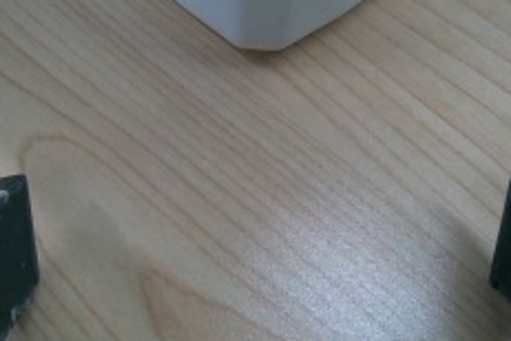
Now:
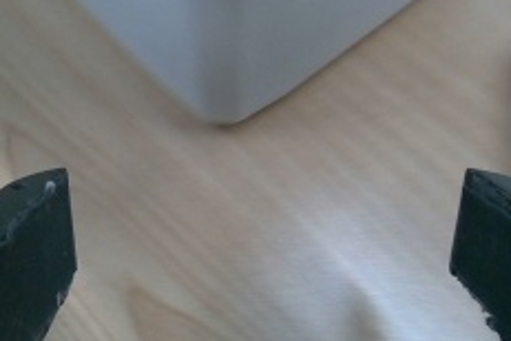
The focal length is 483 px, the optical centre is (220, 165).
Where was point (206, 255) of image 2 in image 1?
[247, 223]
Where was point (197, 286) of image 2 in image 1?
[237, 265]
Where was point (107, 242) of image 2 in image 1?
[108, 207]
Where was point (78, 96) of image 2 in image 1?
[67, 23]
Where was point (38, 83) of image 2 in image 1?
[14, 7]
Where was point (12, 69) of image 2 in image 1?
out of view
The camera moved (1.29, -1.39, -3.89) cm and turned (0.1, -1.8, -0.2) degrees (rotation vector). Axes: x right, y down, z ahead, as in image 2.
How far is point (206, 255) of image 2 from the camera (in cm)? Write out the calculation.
In image 1: (247, 223)
Lens distortion: small
Without the rotation = (247, 223) rotated by (-0.1, 1.8, 0.2) degrees = (262, 224)
Parallax in x = 262 − 206 = 56 px
Pixels from centre = 262 − 220 = 42 px
Depth = (focal length × move right − pixels from centre × move ahead) ÷ parallax = (483 × 1.29 − 42 × (-3.89)) ÷ 56 = (623.07 − (-163.38)) ÷ 56 = 786.45 ÷ 56 = 14.0 cm
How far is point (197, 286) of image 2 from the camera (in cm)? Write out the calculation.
In image 1: (237, 265)
Lens distortion: small
Without the rotation = (237, 265) rotated by (-0.1, 1.8, 0.2) degrees = (252, 266)
Parallax in x = 252 − 197 = 55 px
Pixels from centre = 252 − 220 = 32 px
Depth = (focal length × move right − pixels from centre × move ahead) ÷ parallax = (483 × 1.29 − 32 × (-3.89)) ÷ 55 = (623.07 − (-124.48)) ÷ 55 = 747.55 ÷ 55 = 13.6 cm
